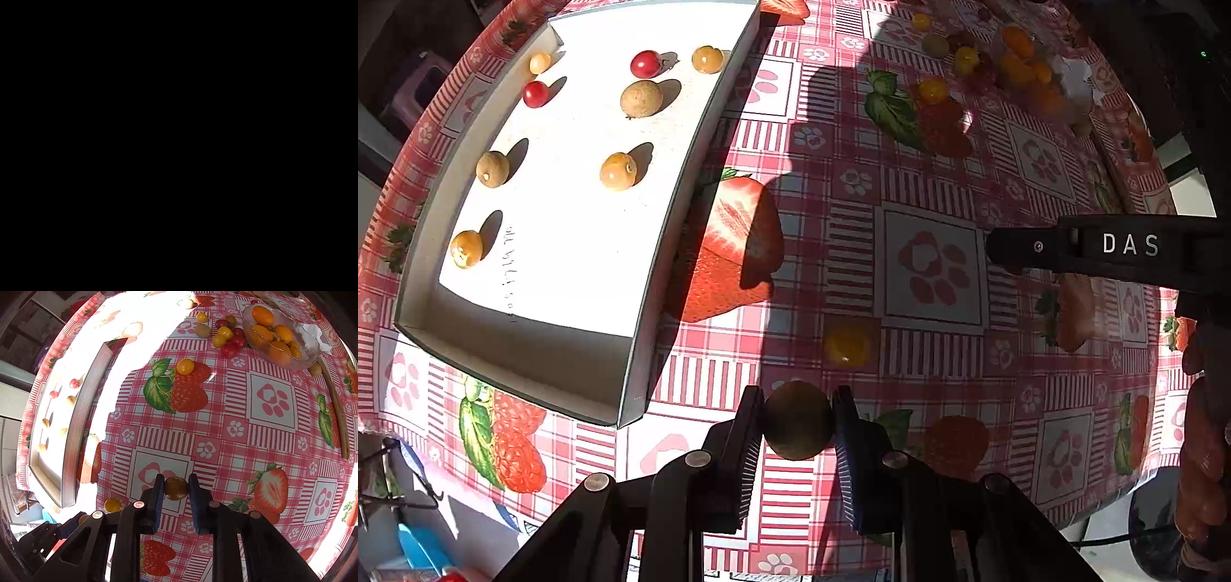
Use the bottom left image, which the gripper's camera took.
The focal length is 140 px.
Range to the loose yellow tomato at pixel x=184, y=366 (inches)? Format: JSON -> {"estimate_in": 5.7}
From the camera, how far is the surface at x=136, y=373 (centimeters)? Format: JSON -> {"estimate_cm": 17.7}
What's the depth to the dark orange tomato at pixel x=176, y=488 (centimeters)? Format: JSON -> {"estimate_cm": 11.1}
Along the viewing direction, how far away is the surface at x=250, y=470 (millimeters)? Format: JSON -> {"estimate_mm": 133}
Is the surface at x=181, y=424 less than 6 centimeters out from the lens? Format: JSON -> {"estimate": false}
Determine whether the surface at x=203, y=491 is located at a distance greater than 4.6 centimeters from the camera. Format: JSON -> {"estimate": true}
